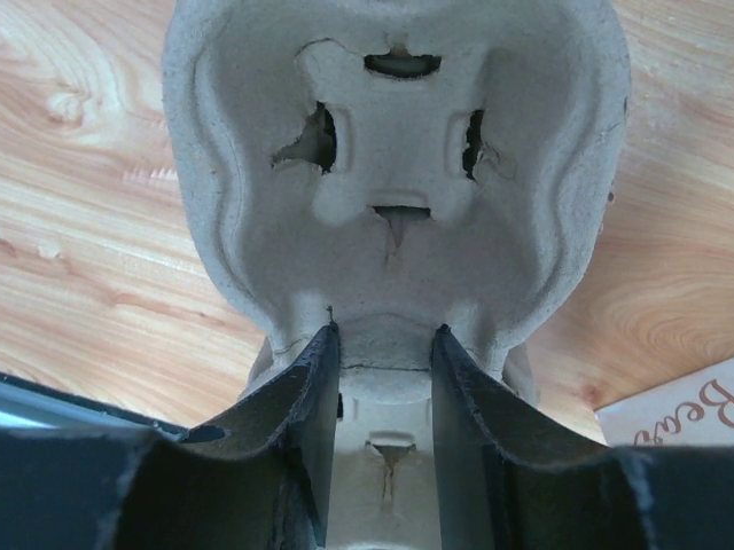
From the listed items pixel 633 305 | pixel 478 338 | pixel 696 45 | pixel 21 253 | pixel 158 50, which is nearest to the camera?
pixel 478 338

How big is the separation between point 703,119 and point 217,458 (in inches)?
8.65

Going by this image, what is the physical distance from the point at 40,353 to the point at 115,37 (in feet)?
0.591

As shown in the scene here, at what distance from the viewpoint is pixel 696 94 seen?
0.184m

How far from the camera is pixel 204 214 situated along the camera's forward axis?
0.127m

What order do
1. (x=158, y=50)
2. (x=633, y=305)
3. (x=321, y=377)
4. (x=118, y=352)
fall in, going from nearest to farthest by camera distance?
(x=321, y=377)
(x=158, y=50)
(x=633, y=305)
(x=118, y=352)

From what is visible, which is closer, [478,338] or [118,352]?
[478,338]

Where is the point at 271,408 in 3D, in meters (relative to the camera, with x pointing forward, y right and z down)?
(0.086, -0.016, 0.023)

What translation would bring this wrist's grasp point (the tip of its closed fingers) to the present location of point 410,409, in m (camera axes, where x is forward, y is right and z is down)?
(0.004, 0.007, 0.023)

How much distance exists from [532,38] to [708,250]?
157 mm

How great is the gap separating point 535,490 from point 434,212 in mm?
126

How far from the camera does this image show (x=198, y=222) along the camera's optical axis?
0.128m

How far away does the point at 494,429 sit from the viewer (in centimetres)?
7.6

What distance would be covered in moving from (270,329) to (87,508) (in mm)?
111

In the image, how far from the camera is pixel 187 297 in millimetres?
253

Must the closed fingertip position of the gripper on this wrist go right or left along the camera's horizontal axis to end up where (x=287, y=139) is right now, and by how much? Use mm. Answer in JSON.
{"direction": "left", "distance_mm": 29}

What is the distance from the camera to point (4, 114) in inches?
8.53

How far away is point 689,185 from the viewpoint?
20.0 centimetres

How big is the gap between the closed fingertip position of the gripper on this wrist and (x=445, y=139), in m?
0.065

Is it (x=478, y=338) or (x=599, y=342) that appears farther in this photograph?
(x=599, y=342)

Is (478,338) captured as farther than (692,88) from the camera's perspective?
No

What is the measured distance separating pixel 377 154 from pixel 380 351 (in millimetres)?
64

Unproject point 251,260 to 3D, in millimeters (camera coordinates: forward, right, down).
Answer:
(137, -31, -4)

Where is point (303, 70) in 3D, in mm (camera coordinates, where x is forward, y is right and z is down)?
(149, -19, -61)

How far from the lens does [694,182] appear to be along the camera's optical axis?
0.655ft

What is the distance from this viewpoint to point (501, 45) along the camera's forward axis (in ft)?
0.417

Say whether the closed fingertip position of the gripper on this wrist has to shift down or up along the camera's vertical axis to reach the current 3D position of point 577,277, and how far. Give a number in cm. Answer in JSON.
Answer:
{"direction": "up", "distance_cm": 1.8}
